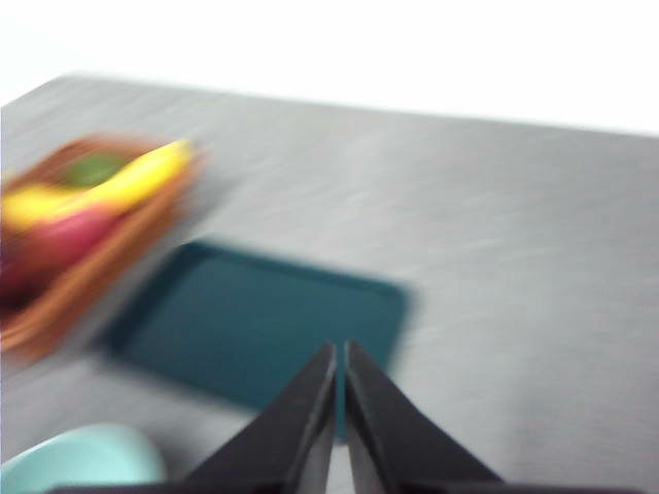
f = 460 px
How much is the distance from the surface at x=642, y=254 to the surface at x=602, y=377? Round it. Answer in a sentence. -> I get 0.17 m.
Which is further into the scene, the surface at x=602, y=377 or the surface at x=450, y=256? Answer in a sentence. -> My answer is the surface at x=450, y=256.
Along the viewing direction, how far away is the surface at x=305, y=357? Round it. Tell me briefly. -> Roughly 0.41 m from the viewpoint.
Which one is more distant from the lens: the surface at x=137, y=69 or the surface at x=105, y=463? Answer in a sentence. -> The surface at x=137, y=69 is the more distant one.
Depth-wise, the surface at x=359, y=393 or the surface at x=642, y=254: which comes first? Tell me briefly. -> Going with the surface at x=359, y=393.
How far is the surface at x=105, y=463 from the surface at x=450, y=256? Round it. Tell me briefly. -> Roughly 0.36 m in a straight line.
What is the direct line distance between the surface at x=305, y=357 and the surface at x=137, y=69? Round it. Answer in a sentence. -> That's roughly 0.71 m.
